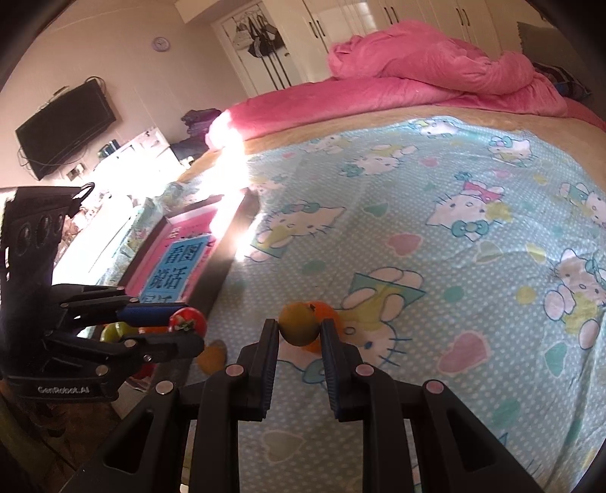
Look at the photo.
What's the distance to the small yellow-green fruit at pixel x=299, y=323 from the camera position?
4.4 inches
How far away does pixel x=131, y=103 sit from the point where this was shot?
50.8 inches
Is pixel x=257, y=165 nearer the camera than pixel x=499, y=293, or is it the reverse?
Pixel x=499, y=293
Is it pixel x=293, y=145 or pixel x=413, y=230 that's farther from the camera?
Pixel x=293, y=145
